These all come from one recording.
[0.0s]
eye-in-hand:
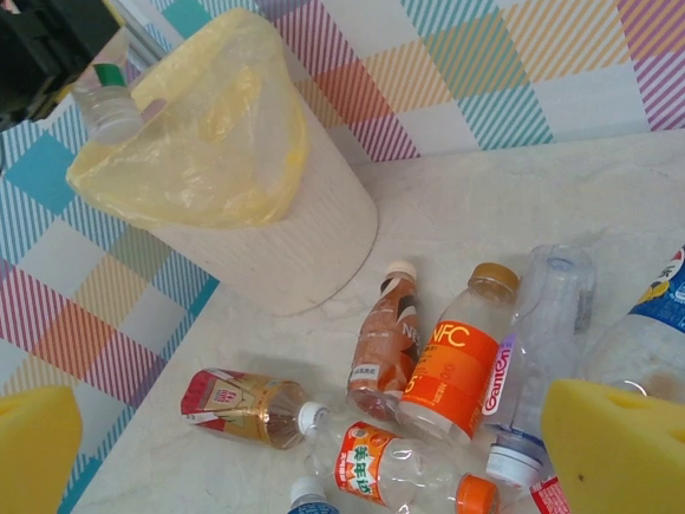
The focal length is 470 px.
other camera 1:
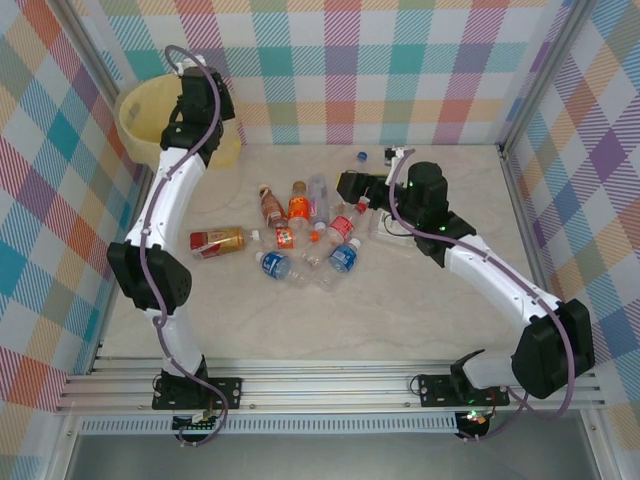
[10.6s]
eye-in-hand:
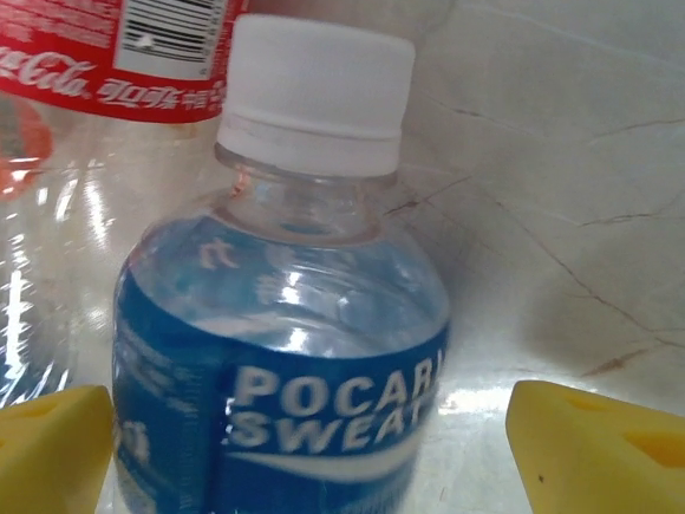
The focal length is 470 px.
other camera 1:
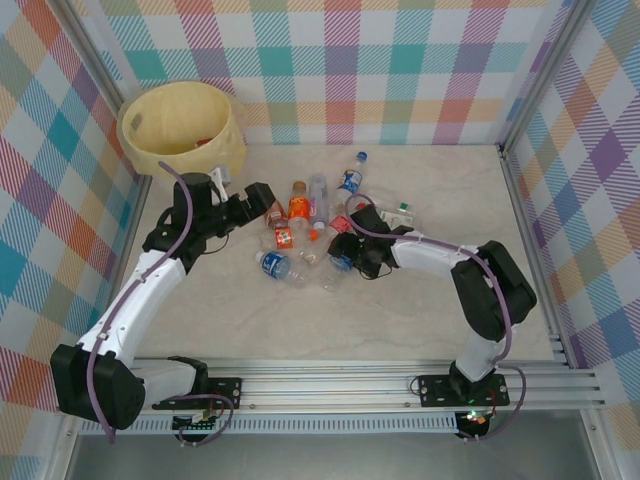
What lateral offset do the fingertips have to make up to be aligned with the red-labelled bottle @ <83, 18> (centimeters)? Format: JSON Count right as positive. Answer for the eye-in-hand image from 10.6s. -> {"right_cm": -3.5}
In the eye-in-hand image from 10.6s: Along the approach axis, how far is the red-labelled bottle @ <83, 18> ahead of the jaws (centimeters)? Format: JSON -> {"answer_cm": 1.0}
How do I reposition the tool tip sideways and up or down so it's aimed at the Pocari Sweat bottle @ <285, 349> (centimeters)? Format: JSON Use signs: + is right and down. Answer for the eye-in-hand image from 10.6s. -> {"right_cm": -0.4, "down_cm": -3.0}
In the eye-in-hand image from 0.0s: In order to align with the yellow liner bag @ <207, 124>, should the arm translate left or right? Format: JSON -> {"answer": "left"}
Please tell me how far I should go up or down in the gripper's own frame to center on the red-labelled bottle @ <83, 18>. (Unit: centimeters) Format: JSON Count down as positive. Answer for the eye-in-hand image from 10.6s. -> {"down_cm": -7.1}
